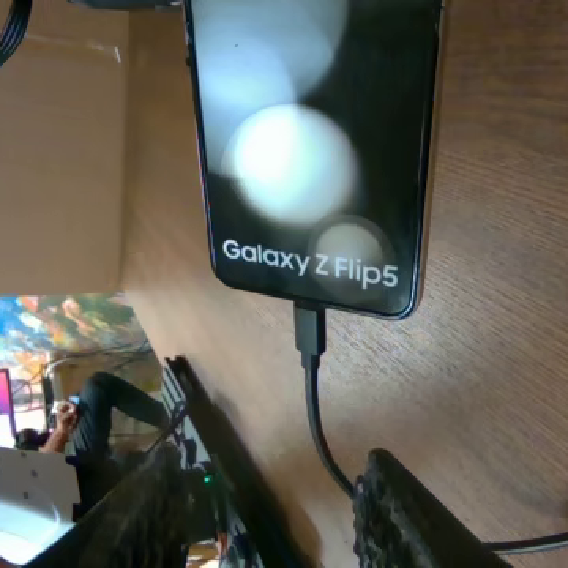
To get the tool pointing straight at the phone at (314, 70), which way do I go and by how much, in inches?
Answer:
Move 0.4 inches to the right and 2.6 inches up to align with the phone.
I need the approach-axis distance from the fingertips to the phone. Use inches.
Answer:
Close to 2.9 inches.
